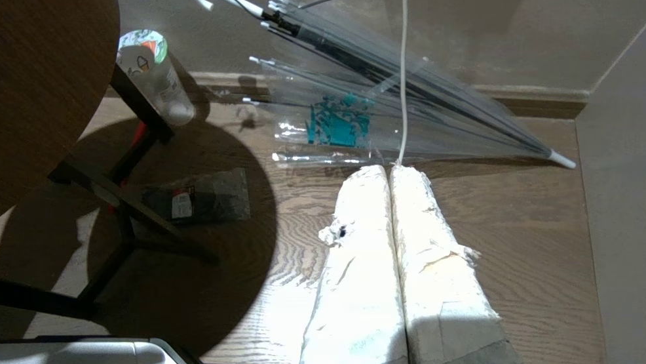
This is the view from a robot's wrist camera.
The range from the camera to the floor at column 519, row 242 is 0.746 metres.
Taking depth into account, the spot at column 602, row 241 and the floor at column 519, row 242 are 0.135 metres apart.
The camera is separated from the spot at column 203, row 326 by 0.728 metres.
